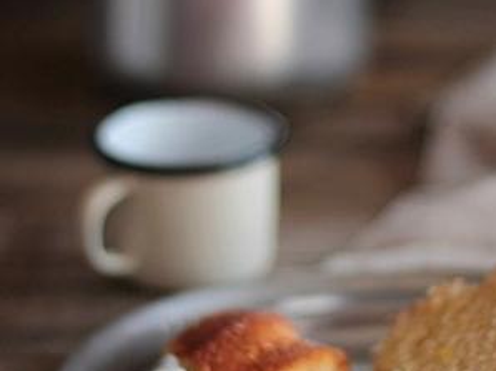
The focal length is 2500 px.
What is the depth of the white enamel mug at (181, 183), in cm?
110.1
